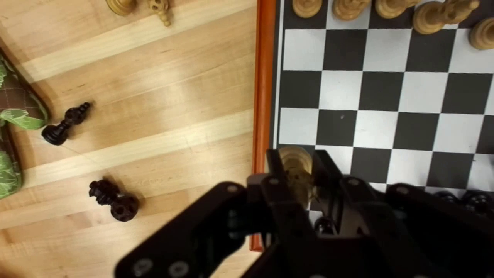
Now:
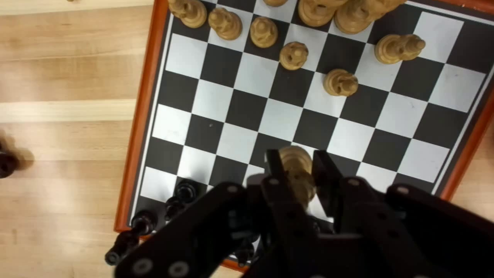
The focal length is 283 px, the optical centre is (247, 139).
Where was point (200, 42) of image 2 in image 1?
[317, 30]
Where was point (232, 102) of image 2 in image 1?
[364, 86]
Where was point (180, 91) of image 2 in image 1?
[303, 89]
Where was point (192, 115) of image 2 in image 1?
[320, 110]
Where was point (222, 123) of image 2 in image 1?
[355, 112]
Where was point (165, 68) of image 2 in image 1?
[282, 68]
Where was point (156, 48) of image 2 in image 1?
[269, 49]
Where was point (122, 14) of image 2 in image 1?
[220, 25]
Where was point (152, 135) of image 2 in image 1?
[278, 142]
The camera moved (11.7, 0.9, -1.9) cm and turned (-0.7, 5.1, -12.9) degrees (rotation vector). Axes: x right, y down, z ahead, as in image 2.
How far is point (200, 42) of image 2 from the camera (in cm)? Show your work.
Same point in image 1: (317, 30)
Lens distortion: small
With the camera's turn undone = (317, 30) rotated by (0.7, -5.1, 12.9) degrees = (314, 44)
Shift in x = 314 - 200 = 114 px
Pixels from centre = 314 - 247 = 67 px
Depth = (focal length × move right - pixels from centre × move ahead) / shift = (283 × 11.7 - 67 × (-1.9)) / 114 = (3311.1 - (-127.3)) / 114 = 3438.4 / 114 = 30.2 cm
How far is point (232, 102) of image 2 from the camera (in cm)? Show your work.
Same point in image 1: (364, 86)
Lens distortion: small
With the camera's turn undone = (364, 86) rotated by (0.7, -5.1, 12.9) degrees = (345, 108)
Shift in x = 345 - 232 = 113 px
Pixels from centre = 345 - 247 = 98 px
Depth = (focal length × move right - pixels from centre × move ahead) / shift = (283 × 11.7 - 98 × (-1.9)) / 113 = (3311.1 - (-186.2)) / 113 = 3497.3 / 113 = 30.9 cm
